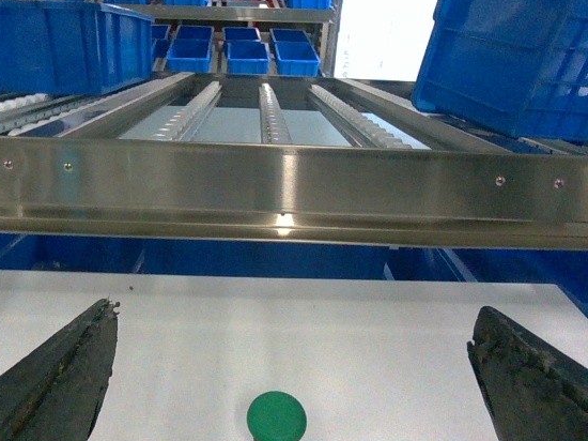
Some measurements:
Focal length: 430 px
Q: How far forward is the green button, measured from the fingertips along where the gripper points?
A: 9.2 centimetres
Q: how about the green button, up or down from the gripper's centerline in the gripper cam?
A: down
